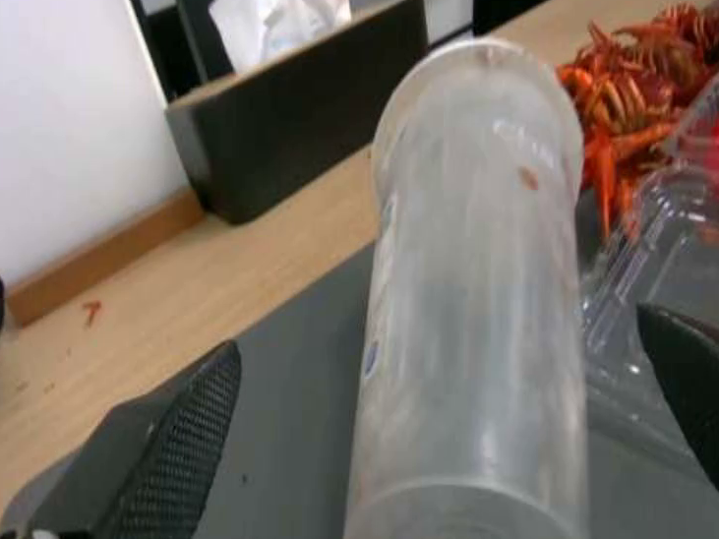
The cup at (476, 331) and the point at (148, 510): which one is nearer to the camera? Checking the cup at (476, 331) against the point at (148, 510), the one with less depth is the point at (148, 510).
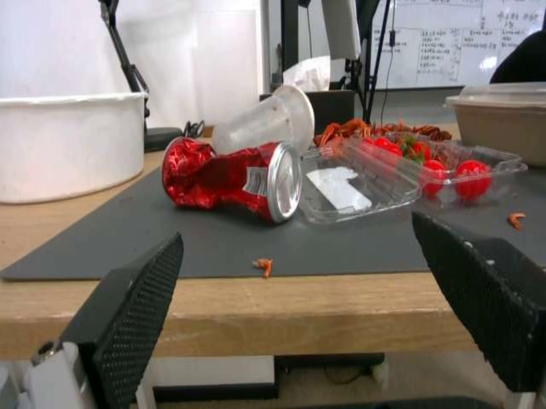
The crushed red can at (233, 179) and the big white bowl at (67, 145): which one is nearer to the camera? Checking the crushed red can at (233, 179) against the big white bowl at (67, 145), the one with less depth is the crushed red can.
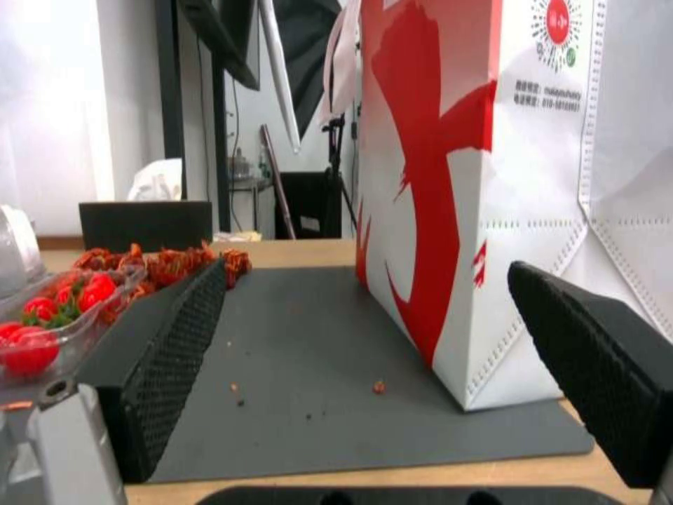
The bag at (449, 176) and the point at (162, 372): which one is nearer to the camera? Checking the bag at (449, 176) against the point at (162, 372), the one with less depth is the point at (162, 372).
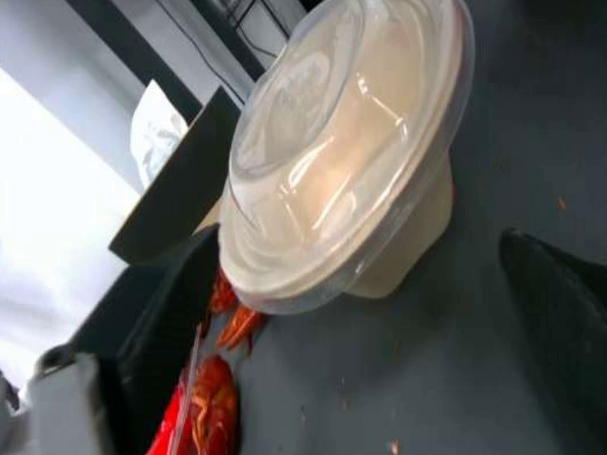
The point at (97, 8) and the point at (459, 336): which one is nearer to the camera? Checking the point at (97, 8) against the point at (459, 336), the one with less depth is the point at (459, 336).
